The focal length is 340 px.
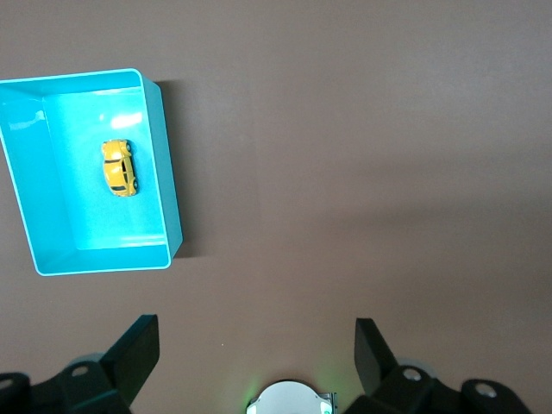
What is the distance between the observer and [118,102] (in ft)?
1.981

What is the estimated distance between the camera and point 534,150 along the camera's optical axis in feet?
1.987

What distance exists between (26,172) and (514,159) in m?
0.867

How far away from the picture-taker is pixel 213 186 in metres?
0.634

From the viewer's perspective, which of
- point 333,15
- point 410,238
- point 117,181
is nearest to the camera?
point 333,15

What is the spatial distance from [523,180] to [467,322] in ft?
0.994

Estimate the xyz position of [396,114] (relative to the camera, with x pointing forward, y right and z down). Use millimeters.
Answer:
(596, 210, -173)

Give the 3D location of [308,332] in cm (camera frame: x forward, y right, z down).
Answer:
(70.2, 6.2, 25.6)

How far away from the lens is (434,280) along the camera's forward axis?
2.195ft

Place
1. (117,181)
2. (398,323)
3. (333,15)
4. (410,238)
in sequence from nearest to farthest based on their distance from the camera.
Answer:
(333,15), (117,181), (410,238), (398,323)

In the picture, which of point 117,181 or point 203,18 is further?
point 117,181

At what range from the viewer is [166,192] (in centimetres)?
57.8

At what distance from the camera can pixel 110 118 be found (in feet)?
2.005

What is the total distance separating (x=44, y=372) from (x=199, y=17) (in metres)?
0.808

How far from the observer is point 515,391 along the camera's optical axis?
72.6 centimetres

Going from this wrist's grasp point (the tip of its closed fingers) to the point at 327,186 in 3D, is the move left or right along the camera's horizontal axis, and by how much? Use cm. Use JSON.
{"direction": "right", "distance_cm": 10.2}

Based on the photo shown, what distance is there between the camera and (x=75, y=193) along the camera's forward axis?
645 millimetres

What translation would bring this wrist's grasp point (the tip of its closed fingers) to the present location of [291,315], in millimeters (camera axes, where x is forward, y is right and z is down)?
(529, 36, 155)

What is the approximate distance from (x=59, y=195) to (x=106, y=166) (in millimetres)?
127

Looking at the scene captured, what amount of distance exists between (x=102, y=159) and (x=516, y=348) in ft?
3.038

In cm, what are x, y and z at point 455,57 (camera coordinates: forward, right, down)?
(57.2, 30.6, -26.5)

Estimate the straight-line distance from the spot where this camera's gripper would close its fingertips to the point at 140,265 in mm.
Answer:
478

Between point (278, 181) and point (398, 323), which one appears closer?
point (278, 181)

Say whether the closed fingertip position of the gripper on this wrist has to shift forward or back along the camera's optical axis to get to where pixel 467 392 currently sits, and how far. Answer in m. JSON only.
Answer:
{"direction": "back", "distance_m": 0.068}

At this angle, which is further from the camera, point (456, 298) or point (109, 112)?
point (456, 298)

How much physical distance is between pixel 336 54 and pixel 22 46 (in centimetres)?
54.9

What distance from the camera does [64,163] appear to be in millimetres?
632
